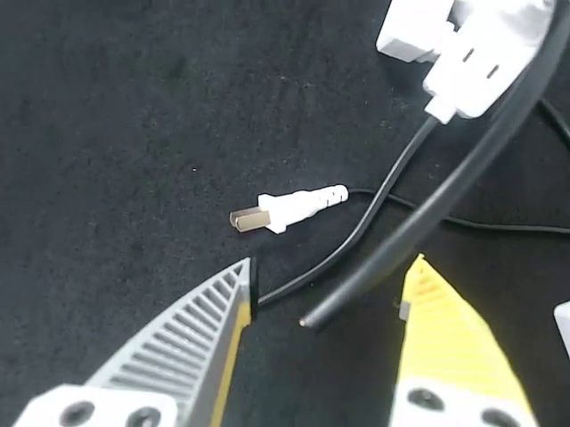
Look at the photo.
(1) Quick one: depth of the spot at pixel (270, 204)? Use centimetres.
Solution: 17.4 centimetres.
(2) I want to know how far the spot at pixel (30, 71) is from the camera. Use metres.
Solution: 0.194 metres.
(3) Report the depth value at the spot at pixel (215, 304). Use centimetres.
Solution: 10.9 centimetres.
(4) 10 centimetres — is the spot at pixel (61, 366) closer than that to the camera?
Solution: No.
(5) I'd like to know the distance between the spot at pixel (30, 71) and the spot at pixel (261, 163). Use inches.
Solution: 4.7 inches.
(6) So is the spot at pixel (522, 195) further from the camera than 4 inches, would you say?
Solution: Yes.
